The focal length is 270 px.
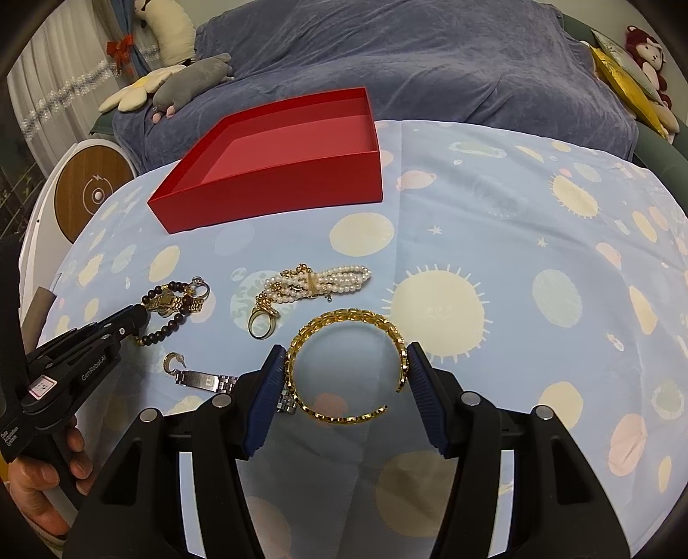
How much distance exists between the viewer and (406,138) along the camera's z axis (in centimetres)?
28.5

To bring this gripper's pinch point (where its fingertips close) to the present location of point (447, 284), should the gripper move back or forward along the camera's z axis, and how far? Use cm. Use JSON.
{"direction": "forward", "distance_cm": 3.5}

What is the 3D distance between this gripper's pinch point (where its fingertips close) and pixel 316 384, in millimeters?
29

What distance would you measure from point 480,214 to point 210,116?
3.162 feet

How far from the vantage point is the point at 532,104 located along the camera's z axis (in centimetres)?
52.2

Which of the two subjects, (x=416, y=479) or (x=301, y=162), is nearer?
(x=416, y=479)

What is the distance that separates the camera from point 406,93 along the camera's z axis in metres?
0.61

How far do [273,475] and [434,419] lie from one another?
3.75 inches

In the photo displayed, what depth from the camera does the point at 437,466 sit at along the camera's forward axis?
0.10 metres

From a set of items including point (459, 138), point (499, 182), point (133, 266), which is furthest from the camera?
point (459, 138)

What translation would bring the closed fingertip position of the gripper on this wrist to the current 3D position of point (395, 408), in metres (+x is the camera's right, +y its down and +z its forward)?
(0.025, 0.031, -0.004)

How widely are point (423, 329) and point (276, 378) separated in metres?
0.09

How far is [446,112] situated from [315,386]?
79.5 cm

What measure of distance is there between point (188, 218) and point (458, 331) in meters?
0.26

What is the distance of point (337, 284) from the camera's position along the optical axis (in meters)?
0.17

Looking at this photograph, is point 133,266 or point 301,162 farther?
point 133,266

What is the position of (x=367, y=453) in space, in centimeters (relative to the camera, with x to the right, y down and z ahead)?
(1.2, 8.8, 11.3)

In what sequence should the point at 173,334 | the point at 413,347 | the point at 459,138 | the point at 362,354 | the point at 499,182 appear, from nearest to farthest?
the point at 413,347 → the point at 362,354 → the point at 173,334 → the point at 499,182 → the point at 459,138

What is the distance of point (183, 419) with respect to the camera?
0.07 meters

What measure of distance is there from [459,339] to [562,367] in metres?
0.07

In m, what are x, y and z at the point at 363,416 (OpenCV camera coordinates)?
(0.009, 0.065, 0.113)

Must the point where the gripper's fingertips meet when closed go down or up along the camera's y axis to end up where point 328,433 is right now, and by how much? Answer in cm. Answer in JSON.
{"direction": "down", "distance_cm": 4.4}

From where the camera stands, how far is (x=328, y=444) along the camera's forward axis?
0.12 m

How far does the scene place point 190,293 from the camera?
18.8cm

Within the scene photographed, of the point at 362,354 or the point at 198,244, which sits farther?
the point at 198,244

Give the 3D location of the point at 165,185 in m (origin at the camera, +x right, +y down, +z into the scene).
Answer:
(-0.204, -0.108, 0.238)

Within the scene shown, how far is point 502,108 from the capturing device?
56.7 centimetres
